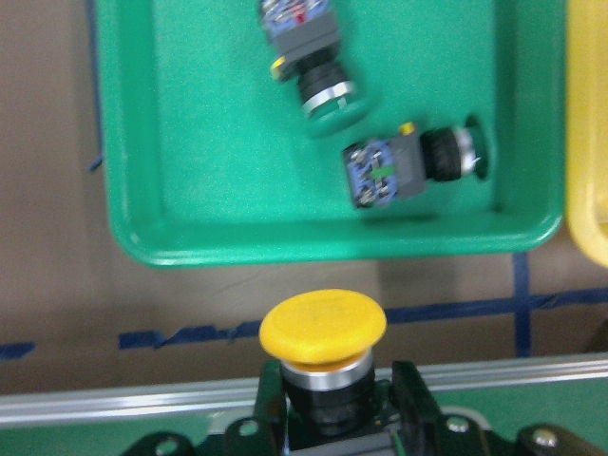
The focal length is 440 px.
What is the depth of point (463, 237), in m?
0.27
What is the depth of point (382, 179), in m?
0.26
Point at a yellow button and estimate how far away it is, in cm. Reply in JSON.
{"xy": [326, 327], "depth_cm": 13.6}
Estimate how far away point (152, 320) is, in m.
0.31
